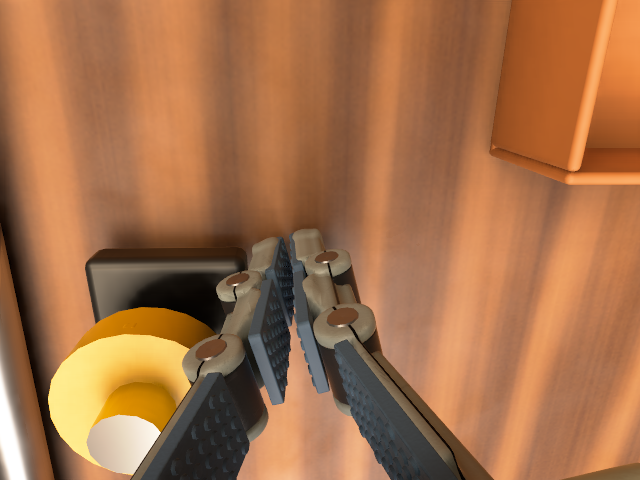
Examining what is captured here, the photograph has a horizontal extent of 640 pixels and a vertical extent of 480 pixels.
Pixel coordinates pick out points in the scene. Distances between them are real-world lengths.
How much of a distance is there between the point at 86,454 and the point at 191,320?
5.5 centimetres

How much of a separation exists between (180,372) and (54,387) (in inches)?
1.50

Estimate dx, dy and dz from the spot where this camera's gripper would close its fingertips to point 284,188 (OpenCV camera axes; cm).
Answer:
(-0.3, -3.7, 1.0)

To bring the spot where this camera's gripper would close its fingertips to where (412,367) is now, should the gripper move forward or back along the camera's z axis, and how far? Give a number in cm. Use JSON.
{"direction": "forward", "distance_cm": 4.6}

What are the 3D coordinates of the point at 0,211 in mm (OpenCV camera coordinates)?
(-129, -11, 174)

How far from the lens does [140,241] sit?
18.3 centimetres

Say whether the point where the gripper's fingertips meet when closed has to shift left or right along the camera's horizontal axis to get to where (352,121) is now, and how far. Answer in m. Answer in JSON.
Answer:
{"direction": "right", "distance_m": 0.024}

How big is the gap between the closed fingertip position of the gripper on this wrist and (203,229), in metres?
0.045

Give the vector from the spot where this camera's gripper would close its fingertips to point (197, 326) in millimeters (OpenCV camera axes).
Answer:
(-29, 13, -27)

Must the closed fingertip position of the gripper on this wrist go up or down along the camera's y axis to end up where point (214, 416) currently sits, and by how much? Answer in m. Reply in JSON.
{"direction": "down", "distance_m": 0.024}

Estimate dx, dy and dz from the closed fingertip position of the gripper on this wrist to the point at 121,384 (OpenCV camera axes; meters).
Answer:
(-0.050, 0.029, -0.037)

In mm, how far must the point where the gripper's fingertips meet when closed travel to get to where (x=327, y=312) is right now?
57

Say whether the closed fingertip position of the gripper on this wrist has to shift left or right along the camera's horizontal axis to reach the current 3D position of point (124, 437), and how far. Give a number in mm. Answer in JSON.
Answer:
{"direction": "left", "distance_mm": 44}

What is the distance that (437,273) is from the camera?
0.198m

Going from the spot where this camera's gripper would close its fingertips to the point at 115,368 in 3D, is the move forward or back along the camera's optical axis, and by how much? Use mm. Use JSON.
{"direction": "back", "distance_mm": 39}

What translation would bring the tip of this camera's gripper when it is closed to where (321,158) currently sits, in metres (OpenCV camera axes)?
(0.012, -0.049, 0.007)

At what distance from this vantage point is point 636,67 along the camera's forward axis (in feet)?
0.549

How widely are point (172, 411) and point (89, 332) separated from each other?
3.7cm

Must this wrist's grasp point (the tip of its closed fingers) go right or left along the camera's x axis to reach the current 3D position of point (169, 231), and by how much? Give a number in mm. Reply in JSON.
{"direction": "left", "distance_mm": 52}

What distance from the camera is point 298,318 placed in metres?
0.116
